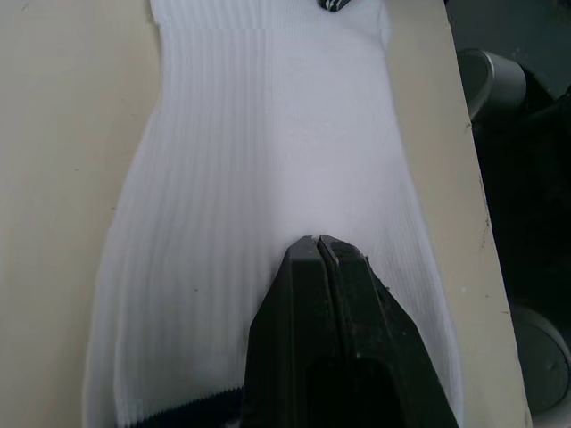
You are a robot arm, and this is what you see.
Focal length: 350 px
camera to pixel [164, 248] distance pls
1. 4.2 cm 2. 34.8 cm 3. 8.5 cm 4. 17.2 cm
3

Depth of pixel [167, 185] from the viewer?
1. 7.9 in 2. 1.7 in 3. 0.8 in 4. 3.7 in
4

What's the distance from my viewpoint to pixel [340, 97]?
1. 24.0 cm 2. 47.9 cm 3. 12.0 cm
3

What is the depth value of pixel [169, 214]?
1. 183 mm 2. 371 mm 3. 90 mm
3

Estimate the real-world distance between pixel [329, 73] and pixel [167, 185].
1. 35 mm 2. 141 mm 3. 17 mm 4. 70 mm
4

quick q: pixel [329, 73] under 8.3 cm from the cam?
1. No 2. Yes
1

